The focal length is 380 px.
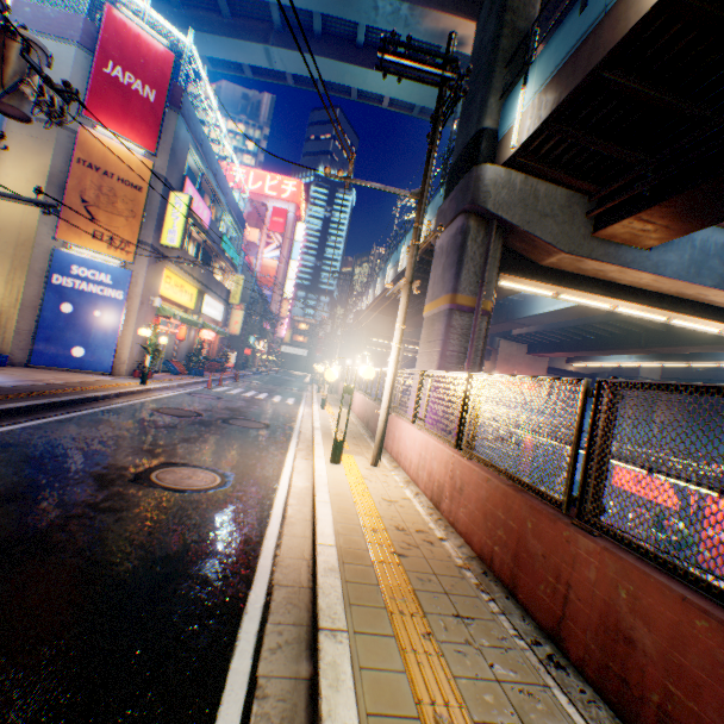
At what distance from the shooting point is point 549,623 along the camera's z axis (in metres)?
3.27

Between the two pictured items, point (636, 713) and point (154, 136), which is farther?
point (154, 136)

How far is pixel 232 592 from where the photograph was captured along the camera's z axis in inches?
136

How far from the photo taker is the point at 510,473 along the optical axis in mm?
4216

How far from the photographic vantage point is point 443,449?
6.32 metres

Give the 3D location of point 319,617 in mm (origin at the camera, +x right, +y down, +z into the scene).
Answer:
(-337, 2020, 3023)

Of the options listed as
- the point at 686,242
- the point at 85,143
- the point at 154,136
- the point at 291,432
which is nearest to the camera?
the point at 291,432

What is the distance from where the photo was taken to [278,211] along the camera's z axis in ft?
211

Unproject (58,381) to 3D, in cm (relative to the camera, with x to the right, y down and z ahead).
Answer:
(-949, 61, 1183)

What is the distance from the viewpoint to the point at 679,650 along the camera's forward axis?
223cm

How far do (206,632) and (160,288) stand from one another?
1806 cm

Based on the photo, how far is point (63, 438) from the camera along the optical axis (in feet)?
22.8

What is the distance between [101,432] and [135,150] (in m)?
13.0

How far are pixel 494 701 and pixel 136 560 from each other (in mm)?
3278

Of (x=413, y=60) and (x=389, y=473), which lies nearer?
(x=389, y=473)

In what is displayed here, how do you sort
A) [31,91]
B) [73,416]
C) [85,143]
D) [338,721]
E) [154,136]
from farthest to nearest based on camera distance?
[154,136] > [85,143] > [73,416] > [31,91] > [338,721]

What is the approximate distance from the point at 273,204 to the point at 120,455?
66.0 metres

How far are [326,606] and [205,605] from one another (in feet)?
3.39

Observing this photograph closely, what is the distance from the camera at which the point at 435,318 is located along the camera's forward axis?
13.8 m

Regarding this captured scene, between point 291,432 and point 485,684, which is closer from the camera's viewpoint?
point 485,684

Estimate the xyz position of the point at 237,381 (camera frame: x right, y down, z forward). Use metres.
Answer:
(-8.73, 1.37, 26.58)

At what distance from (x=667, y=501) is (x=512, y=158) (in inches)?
1052

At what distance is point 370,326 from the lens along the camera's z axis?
44.0 meters
